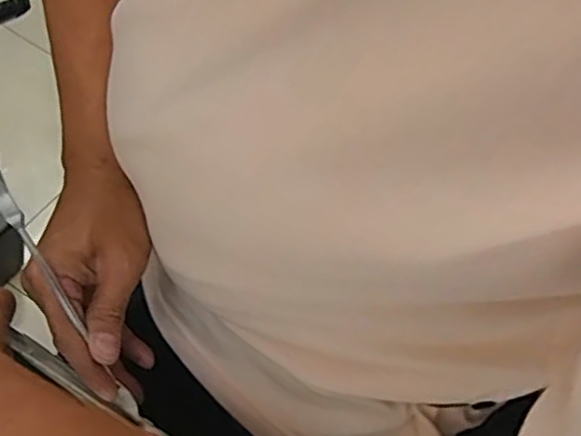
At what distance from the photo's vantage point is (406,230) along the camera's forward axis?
184 millimetres

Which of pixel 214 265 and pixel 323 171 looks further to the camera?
pixel 214 265

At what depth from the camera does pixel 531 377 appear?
0.326m

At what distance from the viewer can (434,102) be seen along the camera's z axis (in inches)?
6.99

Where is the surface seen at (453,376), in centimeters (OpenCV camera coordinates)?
(7.0, 7.4, 33.8)

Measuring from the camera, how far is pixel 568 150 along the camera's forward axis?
148 mm

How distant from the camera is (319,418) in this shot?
43.6cm

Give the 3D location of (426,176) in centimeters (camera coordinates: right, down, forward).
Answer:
(2.9, -0.9, 17.9)

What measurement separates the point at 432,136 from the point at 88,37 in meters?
0.265

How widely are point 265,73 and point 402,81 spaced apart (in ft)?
0.185

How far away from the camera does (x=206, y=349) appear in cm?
45.8

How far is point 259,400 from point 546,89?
33.4 centimetres

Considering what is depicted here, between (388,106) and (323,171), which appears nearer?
(388,106)

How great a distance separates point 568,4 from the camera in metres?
0.152

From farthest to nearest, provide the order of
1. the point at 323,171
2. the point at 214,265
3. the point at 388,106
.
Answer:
the point at 214,265 > the point at 323,171 > the point at 388,106

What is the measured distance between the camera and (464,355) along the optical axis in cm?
32.1

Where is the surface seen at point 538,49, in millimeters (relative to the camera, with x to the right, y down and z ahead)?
(45, -32, 157)

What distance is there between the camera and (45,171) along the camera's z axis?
163.6 centimetres

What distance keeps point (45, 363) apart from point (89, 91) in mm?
162

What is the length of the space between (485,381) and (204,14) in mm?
204

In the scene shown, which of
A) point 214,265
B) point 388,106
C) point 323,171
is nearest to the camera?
point 388,106

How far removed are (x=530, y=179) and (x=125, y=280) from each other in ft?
0.833
